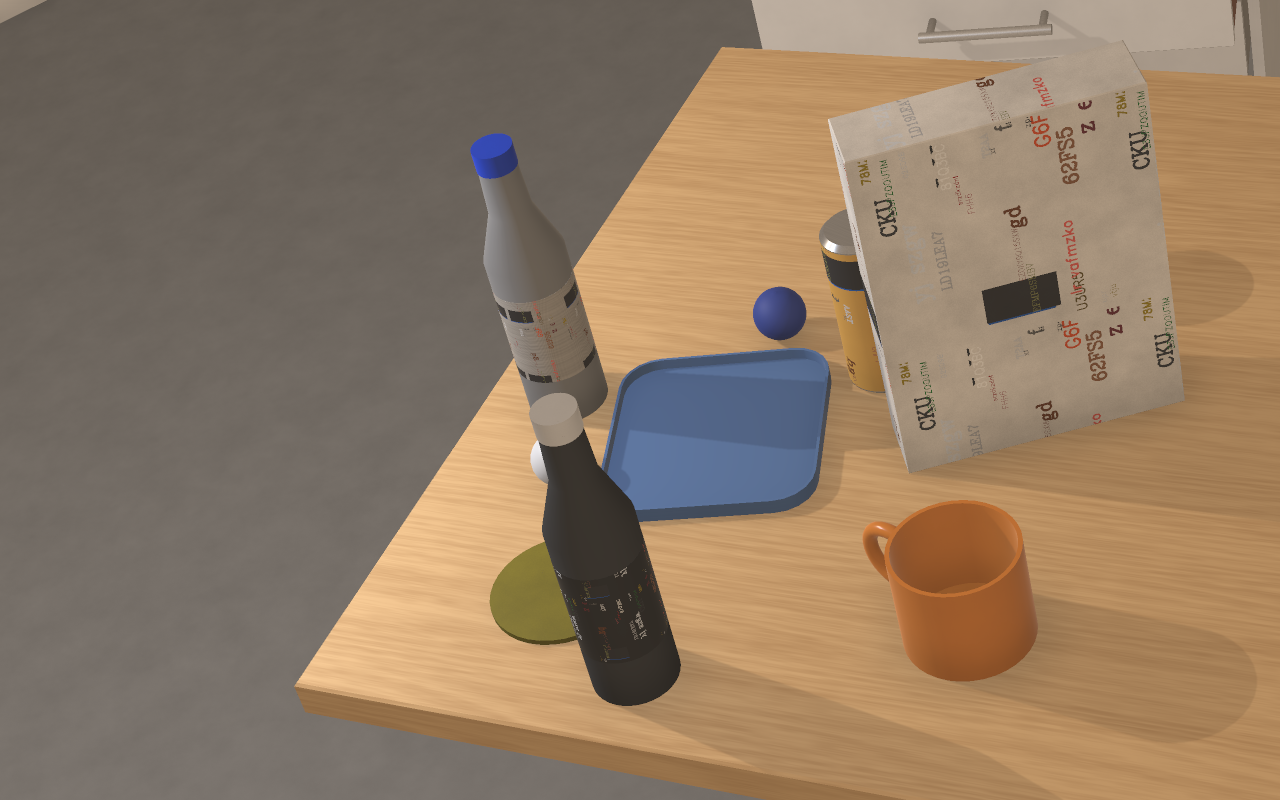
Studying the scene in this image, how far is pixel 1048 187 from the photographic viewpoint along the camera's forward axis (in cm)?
171.0

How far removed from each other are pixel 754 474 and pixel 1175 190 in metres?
0.415

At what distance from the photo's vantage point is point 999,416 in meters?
1.822

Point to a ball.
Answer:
(779,313)

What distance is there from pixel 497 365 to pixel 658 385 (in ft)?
3.905

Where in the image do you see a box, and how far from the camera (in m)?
(1013, 254), 1.739 m

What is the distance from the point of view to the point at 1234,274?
192.9 cm

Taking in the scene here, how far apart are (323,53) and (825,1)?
4.111 ft

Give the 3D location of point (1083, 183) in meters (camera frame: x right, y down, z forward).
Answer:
(0.285, -0.139, 1.712)

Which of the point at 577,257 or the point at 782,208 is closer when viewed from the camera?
the point at 782,208

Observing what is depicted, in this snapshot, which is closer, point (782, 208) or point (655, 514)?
point (655, 514)

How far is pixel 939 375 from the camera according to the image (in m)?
1.792

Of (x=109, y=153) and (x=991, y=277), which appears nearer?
(x=991, y=277)

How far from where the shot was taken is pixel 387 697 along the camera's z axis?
1787 millimetres

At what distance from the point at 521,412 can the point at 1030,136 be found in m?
0.486

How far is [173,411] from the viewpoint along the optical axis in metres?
3.220

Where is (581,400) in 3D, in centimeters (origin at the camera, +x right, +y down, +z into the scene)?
(-4.3, 0.0, 195.8)

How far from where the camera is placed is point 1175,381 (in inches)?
71.85

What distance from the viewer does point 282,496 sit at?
3.050 meters
